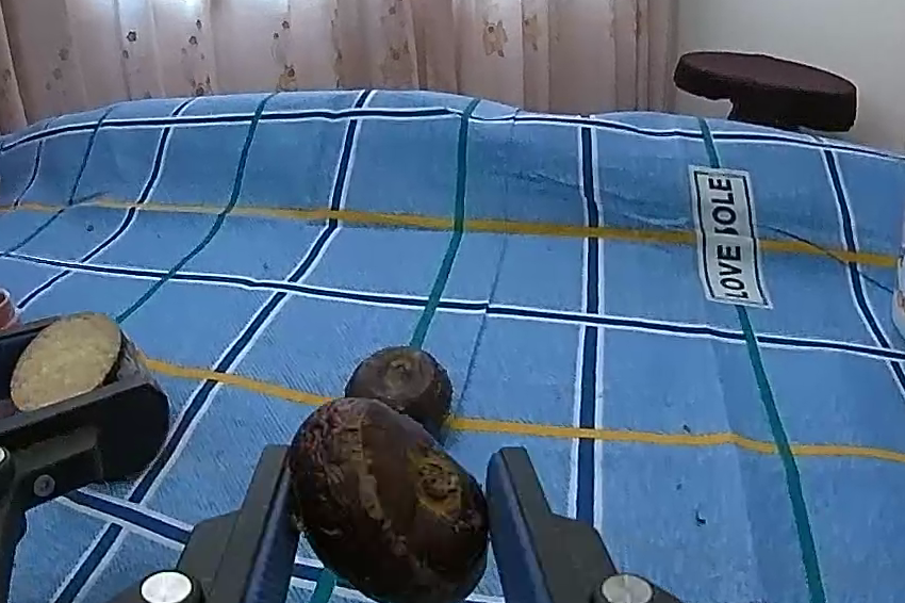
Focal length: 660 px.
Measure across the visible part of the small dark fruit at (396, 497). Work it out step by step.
Actual span ≈ 2.8 cm
Edges: (327, 565), (443, 451)
Apparent span = sqrt((443 - 327)^2 + (565 - 451)^2) = 163 px
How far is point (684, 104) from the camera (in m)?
2.157
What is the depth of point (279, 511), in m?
0.098
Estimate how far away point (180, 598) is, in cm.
7.5
